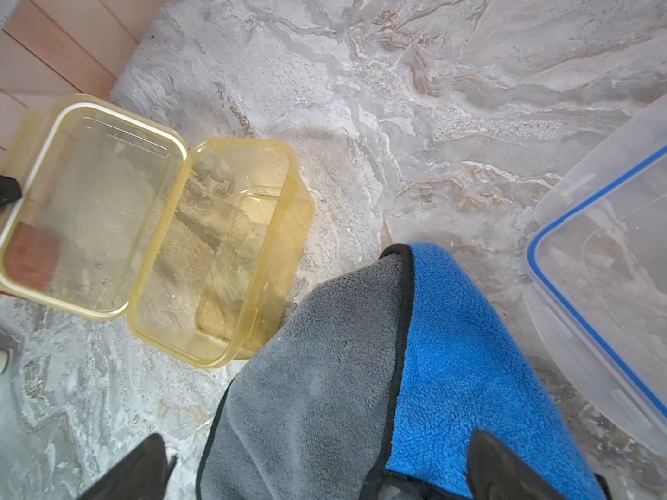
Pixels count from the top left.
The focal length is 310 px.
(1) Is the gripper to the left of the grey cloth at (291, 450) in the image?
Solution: Nope
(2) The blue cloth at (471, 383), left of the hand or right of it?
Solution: Right
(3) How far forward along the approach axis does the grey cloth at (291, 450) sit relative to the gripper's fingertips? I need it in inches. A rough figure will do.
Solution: About 3 inches
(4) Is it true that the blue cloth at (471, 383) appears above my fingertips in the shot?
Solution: Yep
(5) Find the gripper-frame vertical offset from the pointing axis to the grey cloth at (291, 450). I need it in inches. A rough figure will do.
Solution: Down: 4 inches
